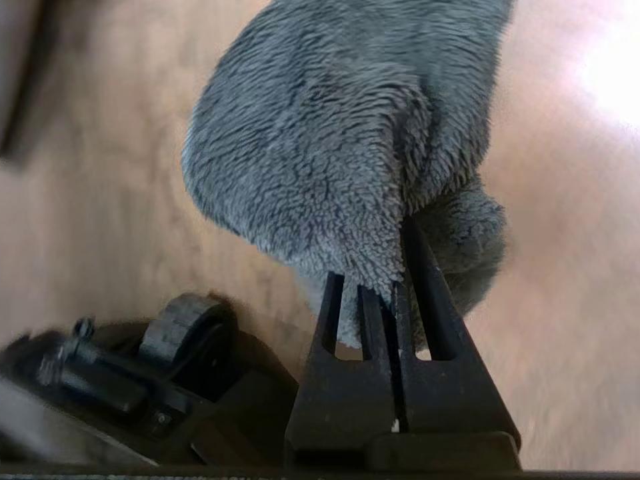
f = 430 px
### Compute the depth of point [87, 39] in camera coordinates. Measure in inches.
19.6

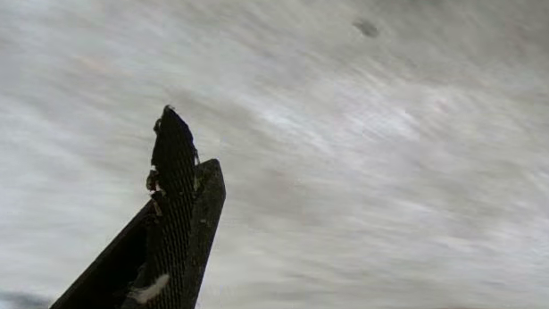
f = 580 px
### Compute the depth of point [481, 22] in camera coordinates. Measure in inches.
6.3

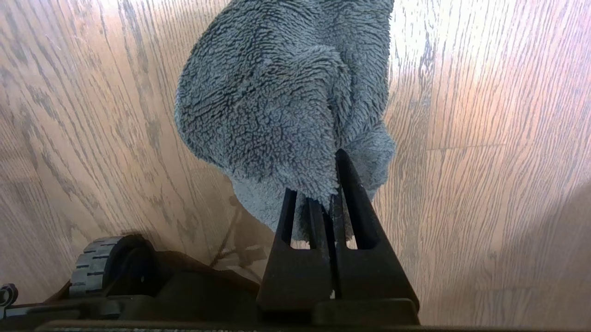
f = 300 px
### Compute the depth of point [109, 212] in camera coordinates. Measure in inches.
19.7

